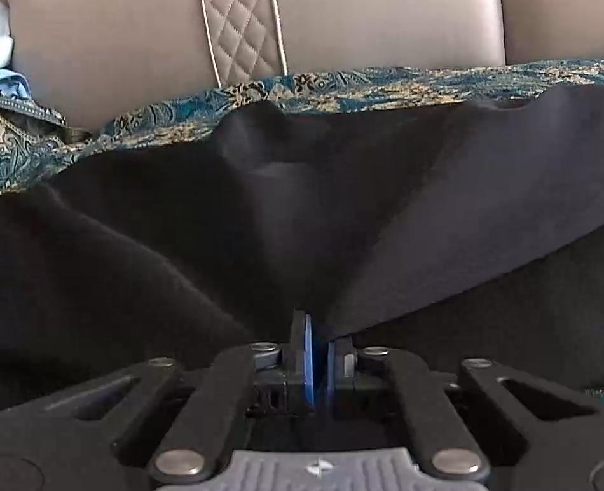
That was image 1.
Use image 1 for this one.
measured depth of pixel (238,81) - 0.53 metres
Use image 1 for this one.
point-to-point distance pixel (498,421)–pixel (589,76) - 0.43 metres
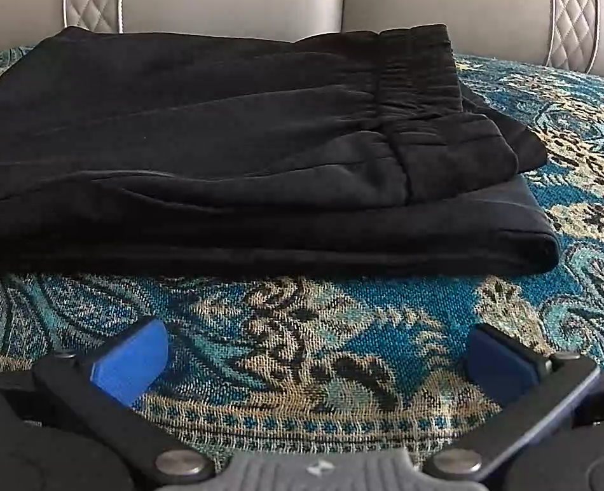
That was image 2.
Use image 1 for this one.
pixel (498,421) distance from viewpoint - 0.07 metres
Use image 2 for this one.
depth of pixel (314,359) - 0.15 metres
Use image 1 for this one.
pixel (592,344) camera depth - 0.16 metres
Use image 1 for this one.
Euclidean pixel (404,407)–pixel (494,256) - 0.14 metres
